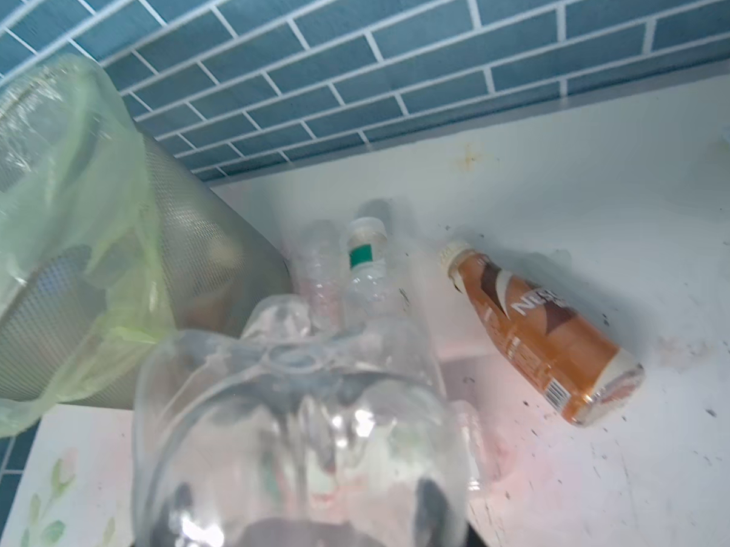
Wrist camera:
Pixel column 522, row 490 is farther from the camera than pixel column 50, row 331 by 12.2 cm.
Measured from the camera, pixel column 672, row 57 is 41.3 cm away.
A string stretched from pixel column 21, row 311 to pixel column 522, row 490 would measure 35.6 cm.
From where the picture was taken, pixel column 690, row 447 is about 31.1 cm away.
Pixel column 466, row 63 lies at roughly 42.5 cm from the camera.
